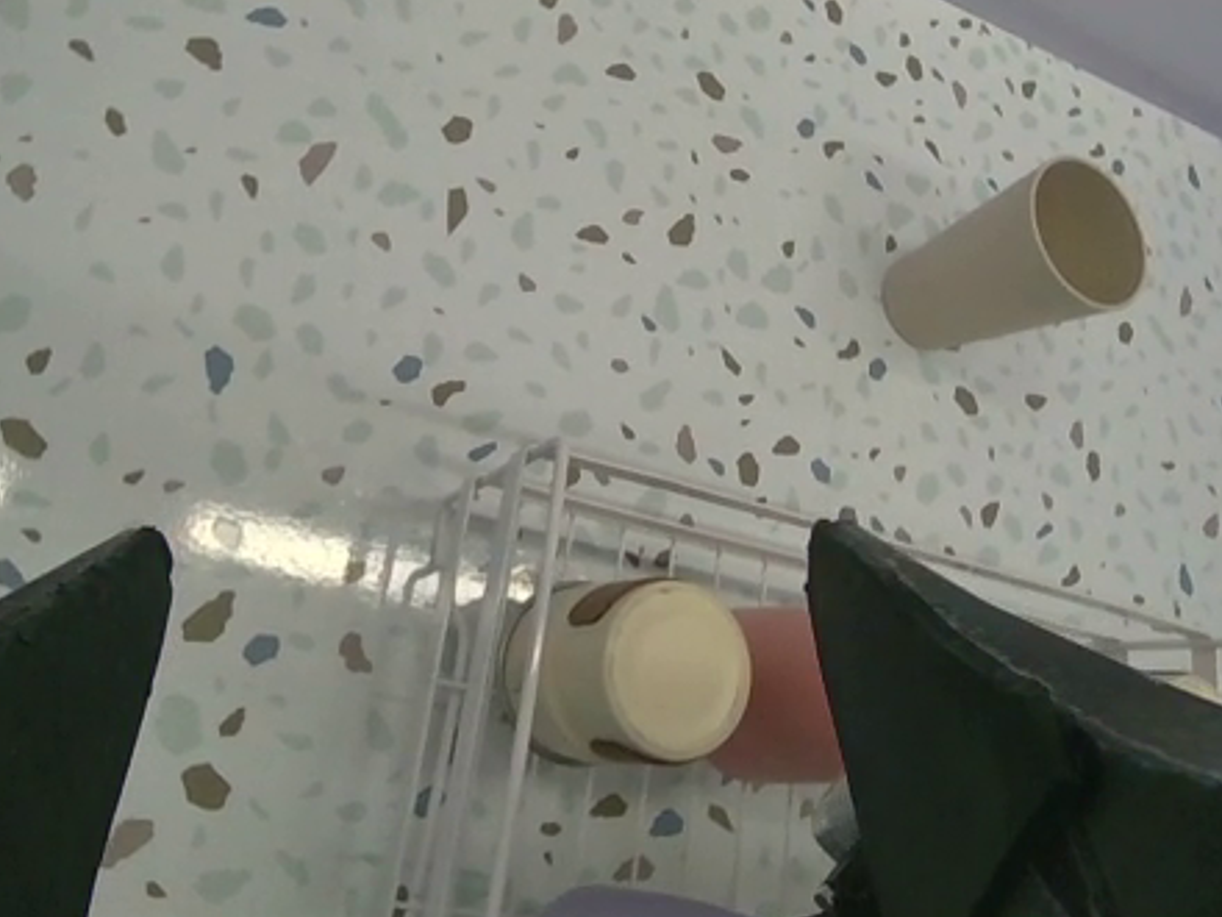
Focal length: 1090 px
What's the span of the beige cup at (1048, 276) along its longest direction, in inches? Around 5.5 inches.
